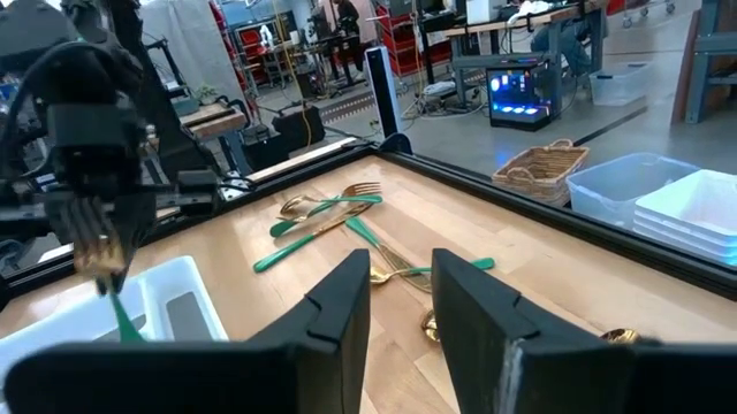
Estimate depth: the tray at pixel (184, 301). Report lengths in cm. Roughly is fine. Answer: Looks like 49 cm.
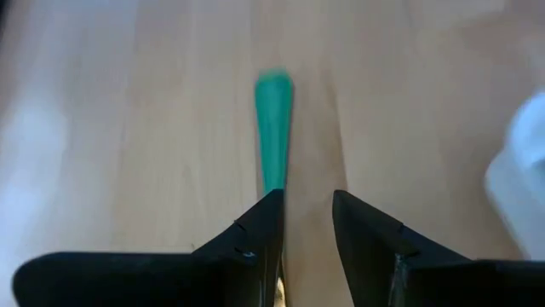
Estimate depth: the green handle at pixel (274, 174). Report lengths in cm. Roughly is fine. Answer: Looks like 14 cm.
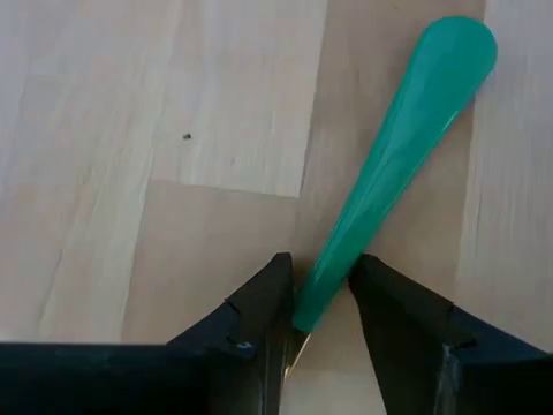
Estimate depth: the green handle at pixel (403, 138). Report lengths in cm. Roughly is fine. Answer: Looks like 11 cm.
